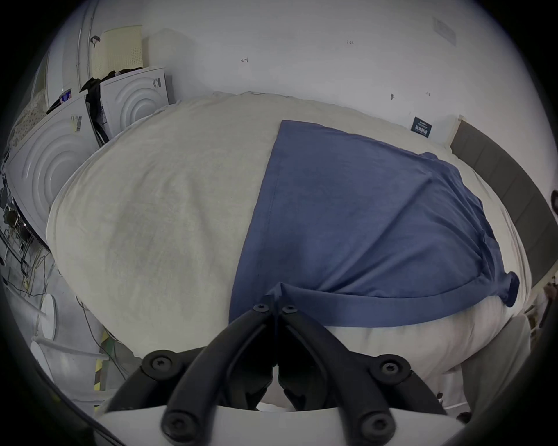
Is the spot at (x=277, y=286) nearer the camera than the spot at (x=373, y=246), or is it the reverse? Use a full sentence. Of the spot at (x=277, y=286) and the spot at (x=373, y=246), nearest the camera position is the spot at (x=277, y=286).
Would you say the spot at (x=251, y=100) or the spot at (x=324, y=93) is farther from the camera? Use a full sentence. Of the spot at (x=251, y=100) and the spot at (x=324, y=93), the more distant from the viewpoint is the spot at (x=324, y=93).
Along the viewing direction, how far away is the spot at (x=390, y=318)? (in inches) Use a full sentence. Measured from the camera, the spot at (x=390, y=318) is 4.5 in away.
distance from camera to the spot at (x=418, y=162)? (in inches) Use a full sentence. Along the camera's viewing axis, the spot at (x=418, y=162) is 13.2 in out.
